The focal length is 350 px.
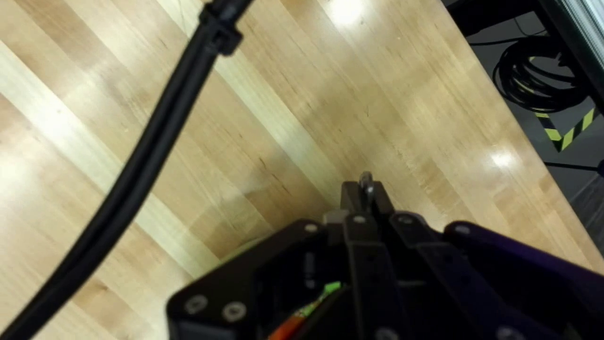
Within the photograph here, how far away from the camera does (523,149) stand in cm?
36.2

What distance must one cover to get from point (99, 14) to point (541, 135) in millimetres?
1969

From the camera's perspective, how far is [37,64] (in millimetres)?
255

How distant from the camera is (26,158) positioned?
0.849ft

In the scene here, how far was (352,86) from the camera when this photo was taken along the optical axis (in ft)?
1.027

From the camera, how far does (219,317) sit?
84 mm

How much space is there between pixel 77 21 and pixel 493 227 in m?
0.420

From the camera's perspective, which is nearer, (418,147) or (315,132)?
(315,132)

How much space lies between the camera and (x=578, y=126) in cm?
174.7

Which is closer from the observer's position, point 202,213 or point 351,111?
point 202,213

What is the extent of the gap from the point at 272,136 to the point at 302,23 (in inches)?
3.96

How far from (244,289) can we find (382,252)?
40 millimetres

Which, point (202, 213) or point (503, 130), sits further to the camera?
point (503, 130)

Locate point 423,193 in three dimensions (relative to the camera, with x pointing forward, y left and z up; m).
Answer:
(0.340, -0.120, -0.023)

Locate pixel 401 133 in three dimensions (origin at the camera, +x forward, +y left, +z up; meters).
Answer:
(0.329, -0.095, 0.035)

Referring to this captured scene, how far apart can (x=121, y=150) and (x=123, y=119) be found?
0.080 ft

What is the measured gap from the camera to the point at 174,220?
28.9cm

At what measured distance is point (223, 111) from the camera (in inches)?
11.39

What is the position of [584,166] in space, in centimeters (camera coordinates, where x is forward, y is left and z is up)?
(171.9, -140.0, 1.6)

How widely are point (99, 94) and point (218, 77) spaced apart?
9.0 cm

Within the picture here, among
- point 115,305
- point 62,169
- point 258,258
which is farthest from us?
point 115,305

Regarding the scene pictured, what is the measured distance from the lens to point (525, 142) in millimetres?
363

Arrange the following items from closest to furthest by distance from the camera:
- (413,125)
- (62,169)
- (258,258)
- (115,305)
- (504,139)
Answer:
(258,258)
(62,169)
(115,305)
(413,125)
(504,139)
